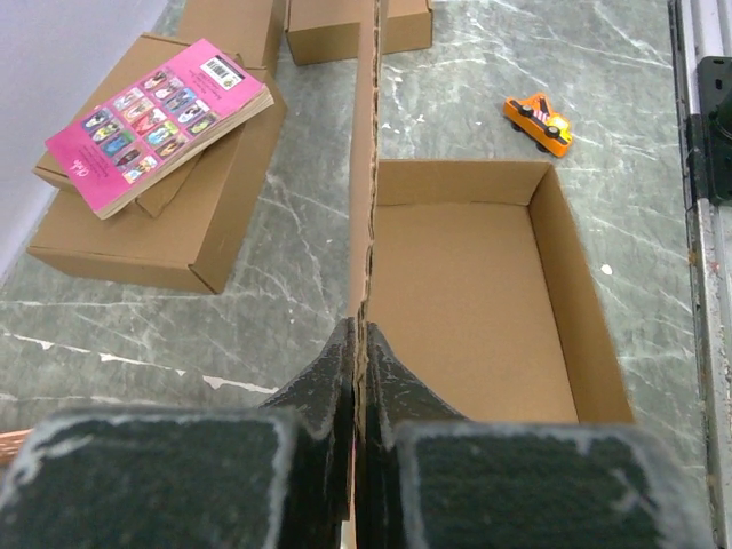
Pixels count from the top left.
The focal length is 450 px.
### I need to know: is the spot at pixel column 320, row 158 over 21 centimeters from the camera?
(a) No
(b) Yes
b

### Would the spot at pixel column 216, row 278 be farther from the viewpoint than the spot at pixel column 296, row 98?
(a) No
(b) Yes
a

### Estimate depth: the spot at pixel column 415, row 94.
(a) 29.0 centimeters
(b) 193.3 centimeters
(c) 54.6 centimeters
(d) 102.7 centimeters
c

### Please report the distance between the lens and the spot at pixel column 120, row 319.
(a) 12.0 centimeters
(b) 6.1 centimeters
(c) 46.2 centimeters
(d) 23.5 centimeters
c

